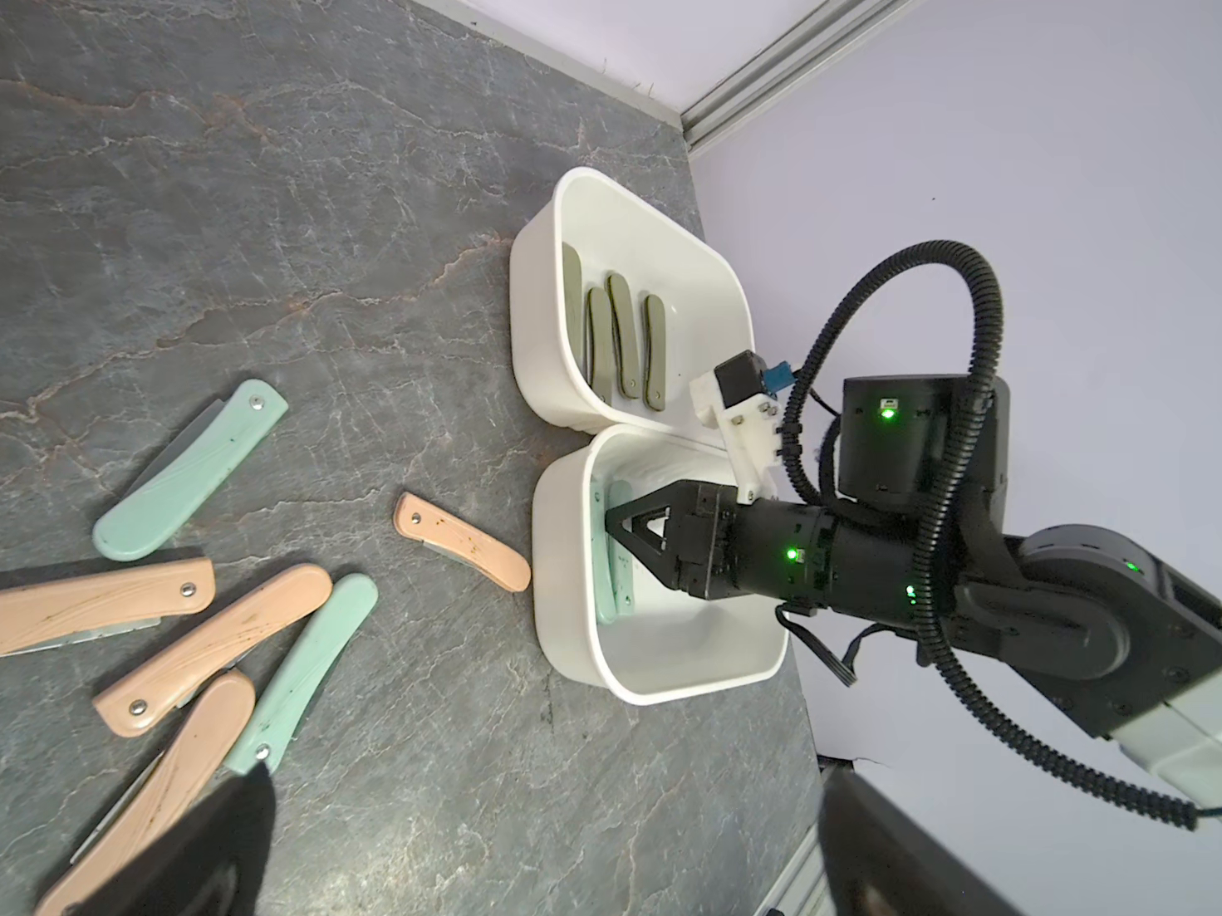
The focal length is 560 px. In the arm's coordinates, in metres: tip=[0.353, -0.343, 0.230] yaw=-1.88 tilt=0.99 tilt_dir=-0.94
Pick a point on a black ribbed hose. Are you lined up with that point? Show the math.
Black ribbed hose: at (1178, 811)
Where the gripper would land if it went straight down: (214, 717)
Error right in the picture: about 0.250 m
Error up in the picture: about -0.028 m
Picture right, in the arm's axes = (cos(yaw), sin(yaw)) = (cos(-1.88), sin(-1.88)) = (-0.304, -0.953)
Picture up, in the arm's axes = (-sin(yaw), cos(yaw)) = (0.953, -0.304)
Move = error right * picture right + error up * picture up = 0.250 * (-0.304, -0.953) + (-0.028) * (0.953, -0.304) = (-0.103, -0.230) m
Target = tip + move = (0.353, -0.343) + (-0.103, -0.230) = (0.250, -0.573) m
Length of the move = sqrt((-0.103)^2 + (-0.230)^2) = 0.252 m
Lined up (within 0.02 m)? 0.252 >= 0.02, so no
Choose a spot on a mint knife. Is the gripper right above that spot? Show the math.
Mint knife: at (336, 620)
Where the gripper would land if it went straight down: (214, 717)
Error right in the picture: about 0.050 m
Error up in the picture: about 0.039 m
Picture right, in the arm's axes = (cos(yaw), sin(yaw)) = (cos(-1.88), sin(-1.88)) = (-0.304, -0.953)
Picture up, in the arm's axes = (-sin(yaw), cos(yaw)) = (0.953, -0.304)
Move = error right * picture right + error up * picture up = 0.050 * (-0.304, -0.953) + 0.039 * (0.953, -0.304) = (0.022, -0.060) m
Target = tip + move = (0.353, -0.343) + (0.022, -0.060) = (0.375, -0.403) m
Length of the move = sqrt(0.022^2 + (-0.060)^2) = 0.064 m
Lined up (within 0.02 m)? 0.064 >= 0.02, so no
